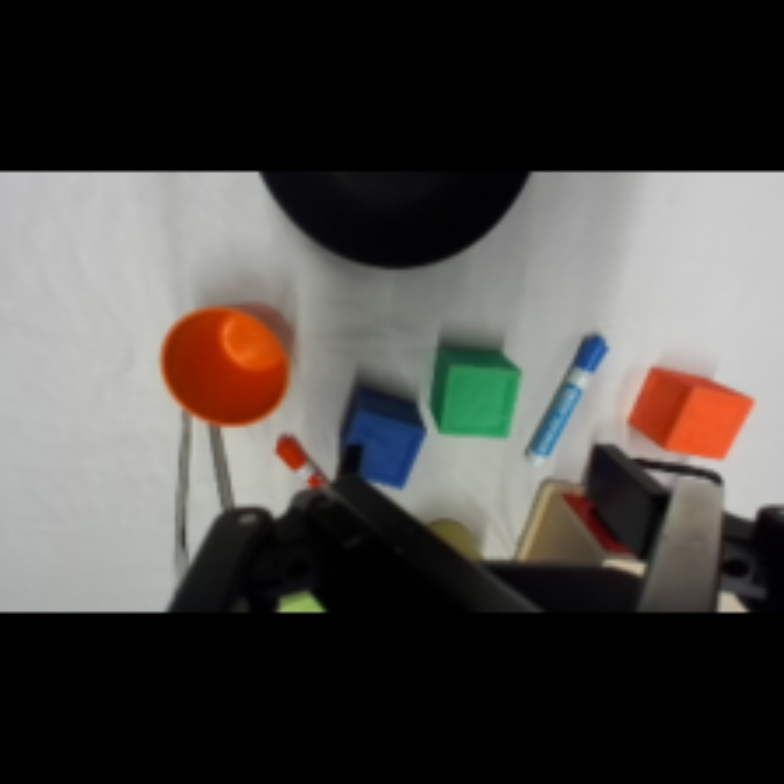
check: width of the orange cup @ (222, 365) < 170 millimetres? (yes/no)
Yes.
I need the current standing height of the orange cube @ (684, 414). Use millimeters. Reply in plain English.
It stands 53 millimetres high.
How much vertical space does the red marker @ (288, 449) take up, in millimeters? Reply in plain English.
I'd say 15 millimetres.
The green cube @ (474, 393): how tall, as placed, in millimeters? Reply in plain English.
It stands 50 millimetres high.
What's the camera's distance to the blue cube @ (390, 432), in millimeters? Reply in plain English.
325 millimetres from the camera.
